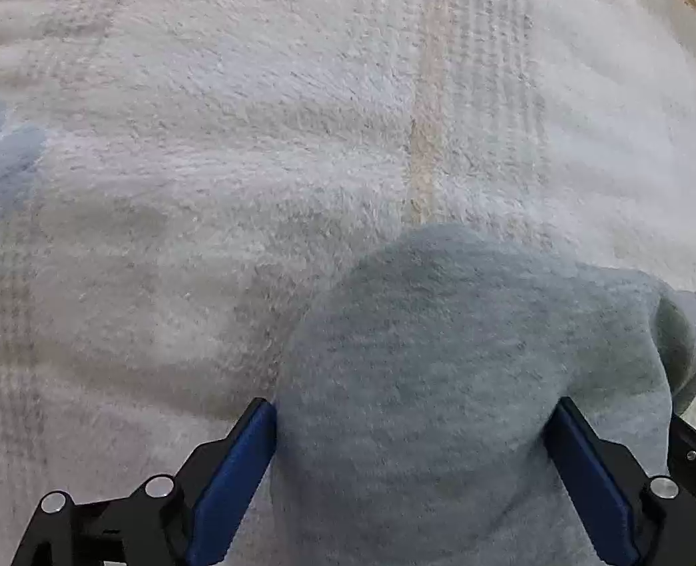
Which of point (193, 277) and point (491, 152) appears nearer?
point (193, 277)

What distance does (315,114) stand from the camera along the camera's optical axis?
150 millimetres

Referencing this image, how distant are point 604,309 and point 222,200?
134 millimetres

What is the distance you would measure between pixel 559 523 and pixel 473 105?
16.9cm

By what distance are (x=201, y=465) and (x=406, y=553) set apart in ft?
0.20

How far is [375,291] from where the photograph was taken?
0.360 ft

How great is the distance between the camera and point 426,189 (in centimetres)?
15.4

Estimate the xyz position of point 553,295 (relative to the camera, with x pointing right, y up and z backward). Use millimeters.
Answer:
(59, -3, -106)

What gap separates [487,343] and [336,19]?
15.3cm

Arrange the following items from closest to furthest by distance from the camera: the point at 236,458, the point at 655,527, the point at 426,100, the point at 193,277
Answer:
the point at 655,527
the point at 236,458
the point at 193,277
the point at 426,100

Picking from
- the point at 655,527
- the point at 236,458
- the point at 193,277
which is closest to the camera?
the point at 655,527

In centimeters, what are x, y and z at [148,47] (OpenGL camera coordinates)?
(-9.2, 10.2, -14.2)

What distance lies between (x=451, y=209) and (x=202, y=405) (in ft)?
0.39

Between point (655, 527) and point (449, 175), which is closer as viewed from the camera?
point (655, 527)

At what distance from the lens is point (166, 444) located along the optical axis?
132mm

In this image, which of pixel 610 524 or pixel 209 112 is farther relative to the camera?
pixel 209 112

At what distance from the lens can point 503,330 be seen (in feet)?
0.34

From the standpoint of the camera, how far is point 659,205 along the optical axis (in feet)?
0.61

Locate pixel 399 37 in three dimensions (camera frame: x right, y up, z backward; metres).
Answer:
(0.019, 0.113, -0.161)

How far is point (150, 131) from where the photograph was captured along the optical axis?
139mm

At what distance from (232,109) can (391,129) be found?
0.06 meters

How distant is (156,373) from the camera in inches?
5.26

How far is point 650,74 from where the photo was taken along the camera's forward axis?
194mm
